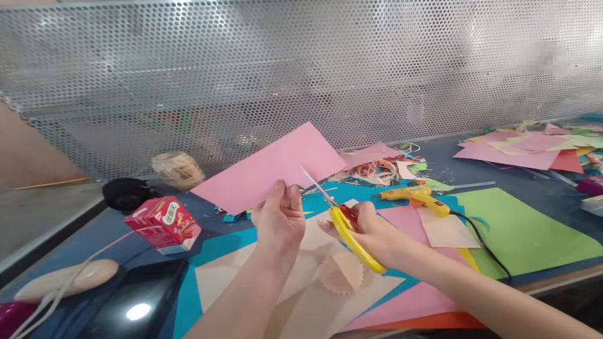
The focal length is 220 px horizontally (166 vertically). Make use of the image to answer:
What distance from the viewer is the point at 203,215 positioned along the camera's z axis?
526 mm

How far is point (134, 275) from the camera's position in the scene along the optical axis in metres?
0.386

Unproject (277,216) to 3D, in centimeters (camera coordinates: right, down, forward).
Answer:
(-2.8, 7.8, 29.4)

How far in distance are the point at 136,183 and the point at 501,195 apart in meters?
0.824

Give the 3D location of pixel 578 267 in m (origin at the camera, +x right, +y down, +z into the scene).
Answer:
(0.358, 0.170, 0.219)

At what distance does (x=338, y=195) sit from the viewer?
1.577ft

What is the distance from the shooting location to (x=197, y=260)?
0.394 meters

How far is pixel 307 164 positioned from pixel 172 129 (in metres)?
0.547

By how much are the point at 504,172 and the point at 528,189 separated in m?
0.086

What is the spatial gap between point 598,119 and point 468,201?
88.7cm

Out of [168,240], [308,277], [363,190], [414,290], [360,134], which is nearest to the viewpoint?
[414,290]

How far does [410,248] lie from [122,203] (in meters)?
0.610

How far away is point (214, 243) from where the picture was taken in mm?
429

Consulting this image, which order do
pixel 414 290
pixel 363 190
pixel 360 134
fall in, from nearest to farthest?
pixel 414 290 < pixel 363 190 < pixel 360 134

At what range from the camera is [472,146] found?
0.589 m

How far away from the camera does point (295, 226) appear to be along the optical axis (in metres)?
0.303

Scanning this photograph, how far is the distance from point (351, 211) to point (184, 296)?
0.260 meters

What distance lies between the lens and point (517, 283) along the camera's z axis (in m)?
0.223

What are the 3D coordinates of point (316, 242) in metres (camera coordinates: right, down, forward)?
(0.027, 0.158, 0.368)

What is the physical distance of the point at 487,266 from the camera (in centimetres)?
25.3

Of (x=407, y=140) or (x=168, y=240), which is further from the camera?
(x=407, y=140)

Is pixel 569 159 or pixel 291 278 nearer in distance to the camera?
pixel 291 278
